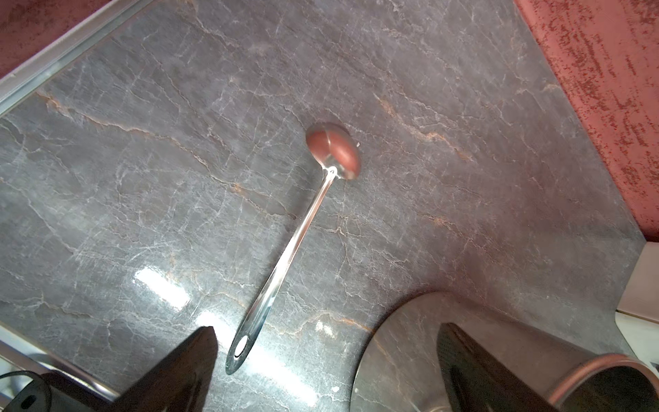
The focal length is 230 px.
What planar move lines the claw up with the spoon, no forward motion in centimeters?
Go 0.6 cm to the right and 2.8 cm up.

Tell me the distance between the camera and the spoon. Give it in centimeters.
Around 24.1 cm.

